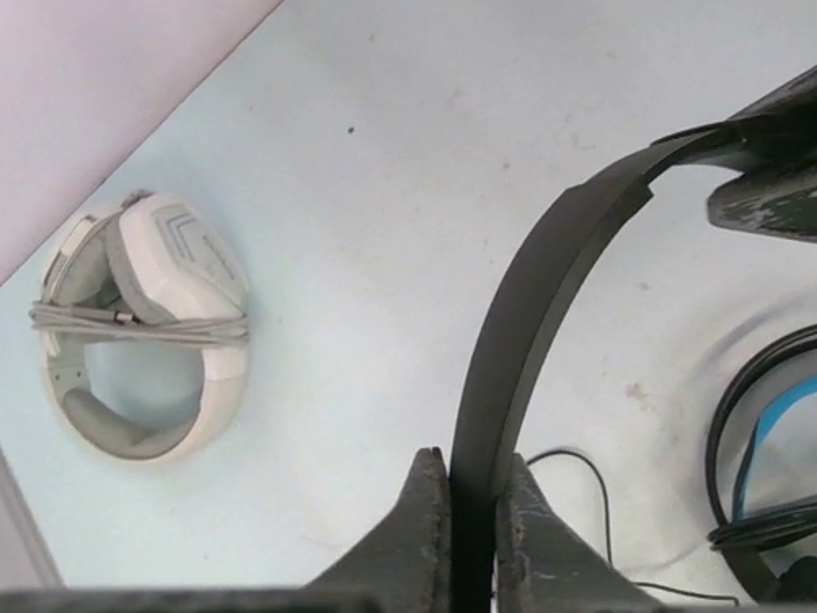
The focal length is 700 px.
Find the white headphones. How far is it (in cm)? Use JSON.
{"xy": [142, 276], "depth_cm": 48.7}
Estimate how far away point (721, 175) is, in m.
0.46
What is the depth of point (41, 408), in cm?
63.4
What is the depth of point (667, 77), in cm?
47.7
